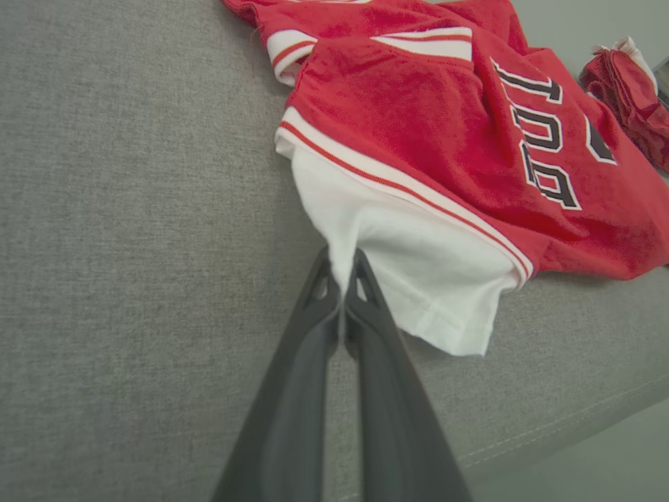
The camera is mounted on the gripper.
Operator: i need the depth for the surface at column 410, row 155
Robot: 18.3 cm.
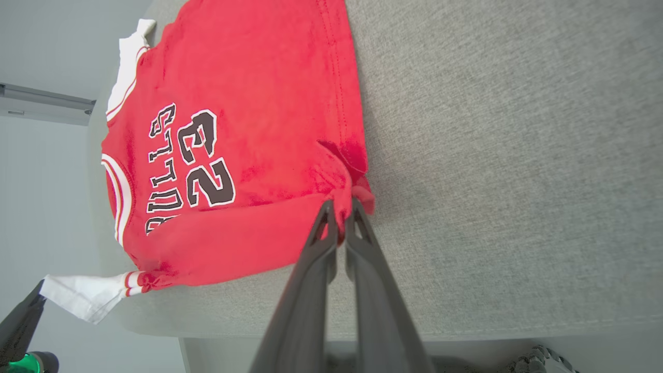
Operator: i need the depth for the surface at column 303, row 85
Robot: 17.1 cm.
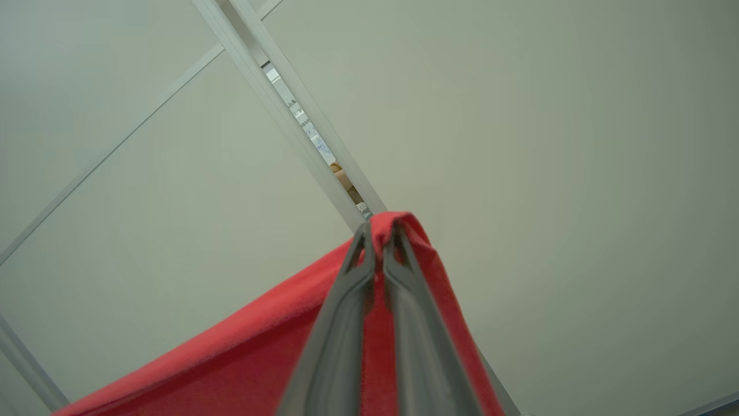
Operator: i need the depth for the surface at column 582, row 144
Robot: 52.4 cm.
